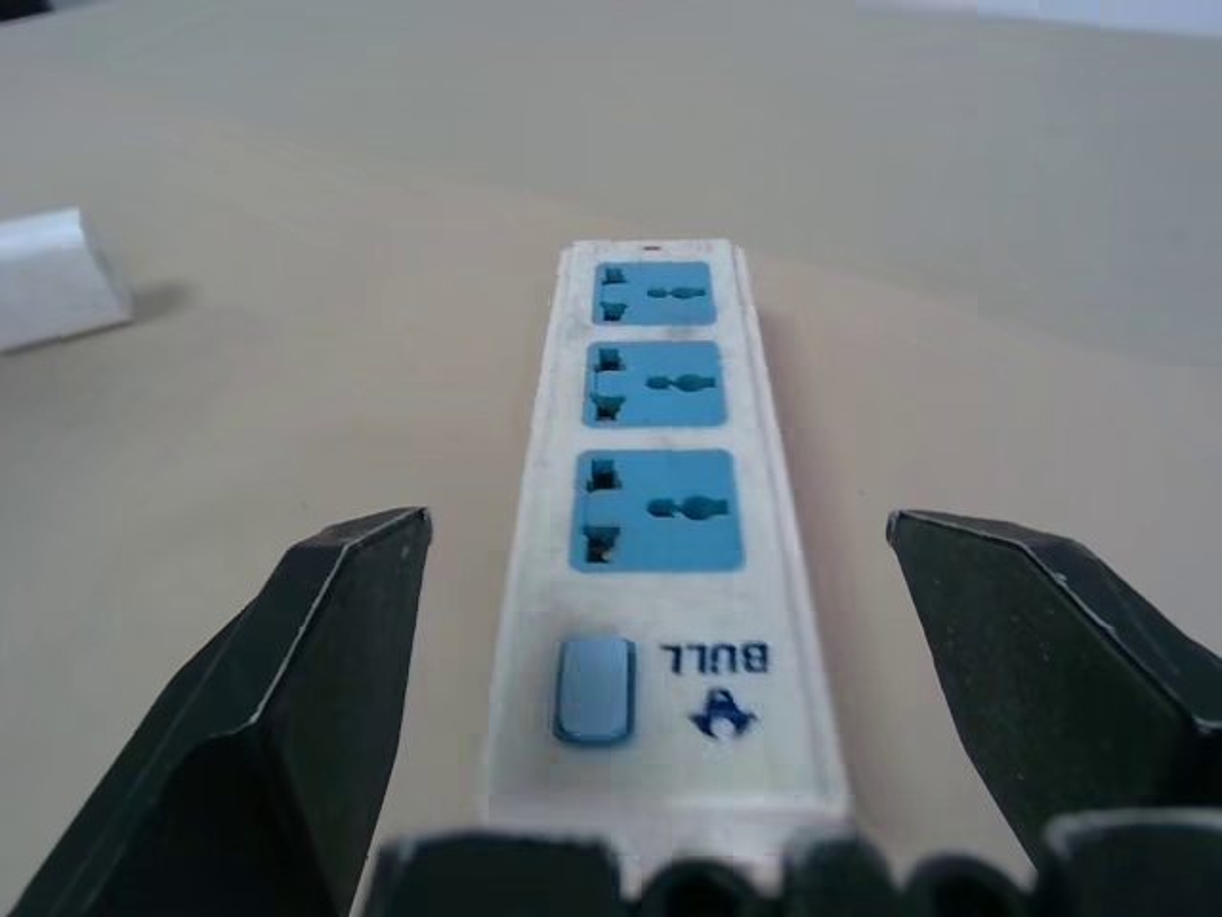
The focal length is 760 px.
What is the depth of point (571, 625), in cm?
12.6
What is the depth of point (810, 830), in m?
0.104
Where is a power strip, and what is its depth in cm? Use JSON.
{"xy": [663, 726], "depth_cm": 11.3}
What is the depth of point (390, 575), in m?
0.088
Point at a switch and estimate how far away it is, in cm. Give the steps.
Pixel: (596, 679)
Edge pixels: (594, 637), (594, 746)
Span in the image = 746 − 637 = 109 px
Physical span ≈ 1.8 cm
Distance = focal length × physical span ÷ span in the image = 760 × 1.8 ÷ 109 = 12.6 cm
